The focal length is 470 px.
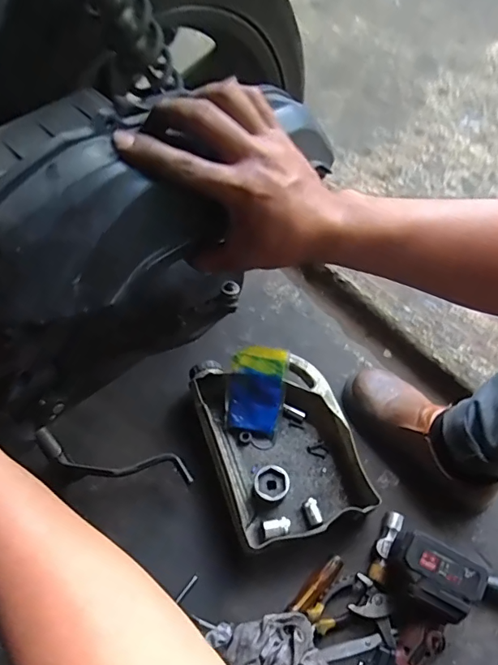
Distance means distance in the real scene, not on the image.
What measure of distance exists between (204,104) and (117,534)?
1.964 feet

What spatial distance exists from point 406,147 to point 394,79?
0.27 m

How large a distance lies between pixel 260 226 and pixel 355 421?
50.6 centimetres

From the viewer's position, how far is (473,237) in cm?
34.9

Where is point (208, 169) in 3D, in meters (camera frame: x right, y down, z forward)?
(-0.027, -0.106, 0.332)

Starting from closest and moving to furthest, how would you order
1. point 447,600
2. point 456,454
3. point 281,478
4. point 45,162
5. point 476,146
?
1. point 45,162
2. point 447,600
3. point 456,454
4. point 281,478
5. point 476,146

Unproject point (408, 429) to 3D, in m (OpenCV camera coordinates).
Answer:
(0.239, 0.149, 0.685)

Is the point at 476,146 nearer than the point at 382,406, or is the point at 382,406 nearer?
the point at 382,406

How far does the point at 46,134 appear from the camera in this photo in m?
0.38

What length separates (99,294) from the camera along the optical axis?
33.9cm

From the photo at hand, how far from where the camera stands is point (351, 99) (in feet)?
4.23

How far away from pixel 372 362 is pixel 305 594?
16.33 inches

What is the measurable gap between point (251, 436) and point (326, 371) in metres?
0.18

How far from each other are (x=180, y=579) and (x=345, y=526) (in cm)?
26.1

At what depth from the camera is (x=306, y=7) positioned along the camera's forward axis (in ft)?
5.18

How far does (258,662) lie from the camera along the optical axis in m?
0.53

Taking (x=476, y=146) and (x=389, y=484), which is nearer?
(x=389, y=484)

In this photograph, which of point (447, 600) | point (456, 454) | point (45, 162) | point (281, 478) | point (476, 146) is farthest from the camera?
point (476, 146)

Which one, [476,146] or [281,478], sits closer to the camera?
[281,478]

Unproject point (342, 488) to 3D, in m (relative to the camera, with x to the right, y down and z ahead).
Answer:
(0.150, 0.253, 0.722)

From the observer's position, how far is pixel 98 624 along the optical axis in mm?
228

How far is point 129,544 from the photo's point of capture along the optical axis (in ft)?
2.20

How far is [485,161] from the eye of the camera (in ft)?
3.78
